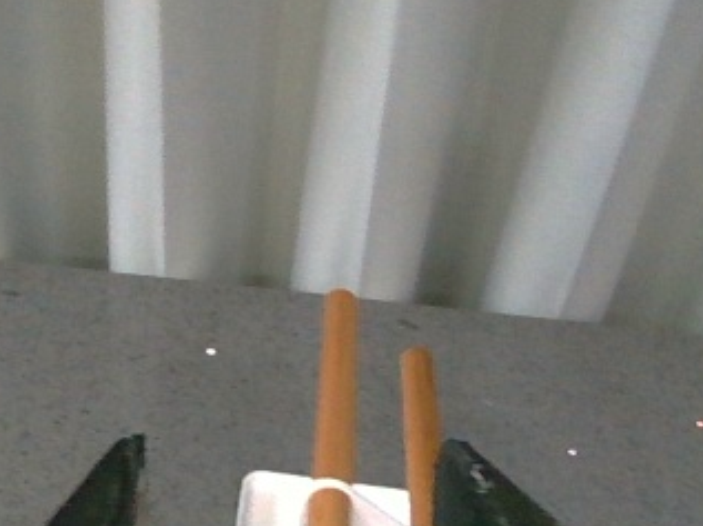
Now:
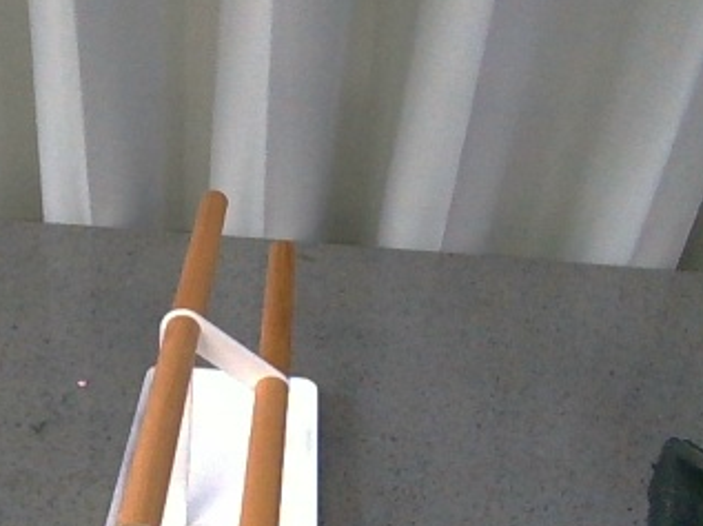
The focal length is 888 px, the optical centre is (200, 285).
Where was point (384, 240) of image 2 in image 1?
[492, 303]
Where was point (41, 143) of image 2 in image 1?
[111, 186]
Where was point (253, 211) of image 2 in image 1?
[350, 266]
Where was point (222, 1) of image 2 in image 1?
[331, 36]
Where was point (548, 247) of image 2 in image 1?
[678, 313]
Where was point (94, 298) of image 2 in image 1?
[172, 373]
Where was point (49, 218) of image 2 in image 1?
[117, 267]
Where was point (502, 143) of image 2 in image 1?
[642, 203]
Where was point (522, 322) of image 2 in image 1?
[663, 415]
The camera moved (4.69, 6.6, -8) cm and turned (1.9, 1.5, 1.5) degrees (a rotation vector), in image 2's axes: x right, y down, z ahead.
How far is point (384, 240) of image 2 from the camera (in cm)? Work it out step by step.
Same point in image 1: (492, 303)
Lens distortion: small
With the camera's turn undone = (492, 303) rotated by (-1.9, -1.5, -1.5) degrees = (468, 325)
Disparity in y = 325 - 240 = 85 px
Pixels from centre = 325 - 285 = 40 px
Depth = (focal length × move down - pixels from centre × move ahead) / disparity = (888 × 6.6 - 40 × (-8)) / 85 = (5860.8 - (-320)) / 85 = 6180.8 / 85 = 72.7 cm
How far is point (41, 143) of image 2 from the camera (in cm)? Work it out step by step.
Same point in image 1: (111, 186)
Lens distortion: small
With the camera's turn undone = (111, 186) rotated by (-1.9, -1.5, -1.5) degrees = (86, 218)
Disparity in y = 218 - 143 = 75 px
Pixels from centre = 218 - 285 = -67 px
Depth = (focal length × move down - pixels from centre × move ahead) / disparity = (888 × 6.6 - (-67) × (-8)) / 75 = (5860.8 - 536) / 75 = 5324.8 / 75 = 71.0 cm
